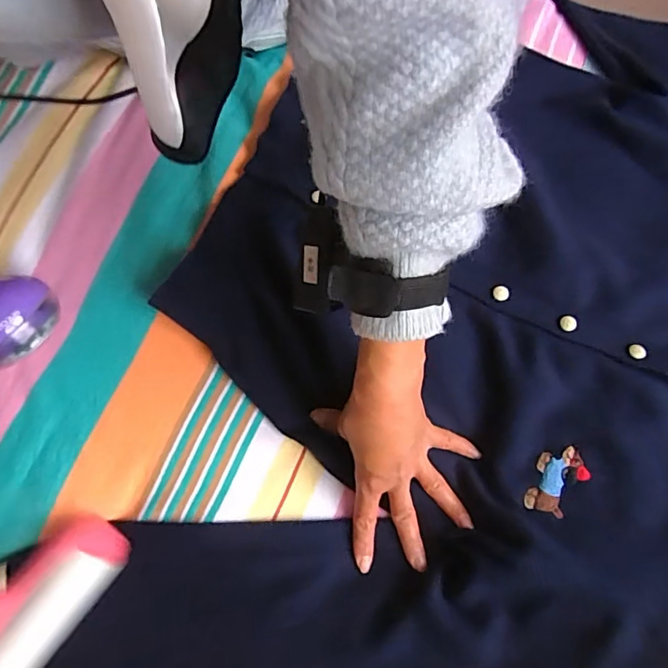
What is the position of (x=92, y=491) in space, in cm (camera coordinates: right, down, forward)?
(-18.5, 12.2, 41.5)

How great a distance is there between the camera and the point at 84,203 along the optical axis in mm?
485

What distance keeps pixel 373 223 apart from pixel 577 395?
0.249 meters

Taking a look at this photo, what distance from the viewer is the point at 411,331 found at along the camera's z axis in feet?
0.998

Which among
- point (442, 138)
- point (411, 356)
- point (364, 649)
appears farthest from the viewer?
point (364, 649)

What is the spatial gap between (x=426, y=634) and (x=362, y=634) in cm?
4.8

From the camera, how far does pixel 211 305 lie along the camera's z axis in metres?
0.435

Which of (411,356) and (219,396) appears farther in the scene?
(219,396)

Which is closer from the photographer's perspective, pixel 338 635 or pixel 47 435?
pixel 338 635

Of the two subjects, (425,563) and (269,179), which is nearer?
(425,563)

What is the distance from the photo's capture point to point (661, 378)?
0.394 metres

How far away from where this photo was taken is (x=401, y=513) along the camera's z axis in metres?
0.403

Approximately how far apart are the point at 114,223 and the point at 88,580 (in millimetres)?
290

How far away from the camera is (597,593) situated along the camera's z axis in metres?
0.360

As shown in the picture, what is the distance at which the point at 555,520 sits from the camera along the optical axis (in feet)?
1.262

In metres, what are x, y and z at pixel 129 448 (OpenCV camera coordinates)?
(-0.160, 0.091, 0.424)

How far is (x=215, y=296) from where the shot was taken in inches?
17.22

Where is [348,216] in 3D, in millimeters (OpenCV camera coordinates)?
(9, -65, 281)

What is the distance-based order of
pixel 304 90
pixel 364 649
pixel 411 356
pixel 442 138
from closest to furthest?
pixel 442 138 → pixel 304 90 → pixel 411 356 → pixel 364 649

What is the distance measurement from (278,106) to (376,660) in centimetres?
46.4

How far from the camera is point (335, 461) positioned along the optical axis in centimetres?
41.4

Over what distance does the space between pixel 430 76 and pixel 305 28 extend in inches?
2.35

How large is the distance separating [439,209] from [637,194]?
0.962 feet
